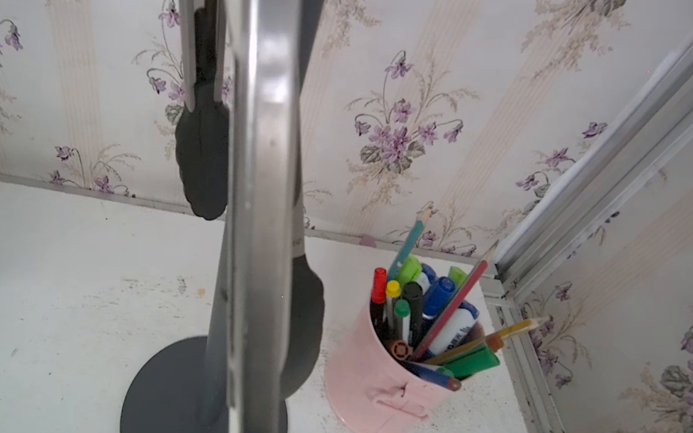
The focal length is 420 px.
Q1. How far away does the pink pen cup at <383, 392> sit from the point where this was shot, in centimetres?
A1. Maybe 31.6cm.

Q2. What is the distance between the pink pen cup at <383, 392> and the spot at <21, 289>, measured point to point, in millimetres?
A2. Estimated: 339mm.

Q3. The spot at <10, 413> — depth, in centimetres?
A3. It's 27.1cm away.

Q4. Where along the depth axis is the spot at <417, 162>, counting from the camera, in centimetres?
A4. 52.7cm or so.

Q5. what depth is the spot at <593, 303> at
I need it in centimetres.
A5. Its depth is about 51.4cm.

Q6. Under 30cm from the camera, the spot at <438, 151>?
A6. No.

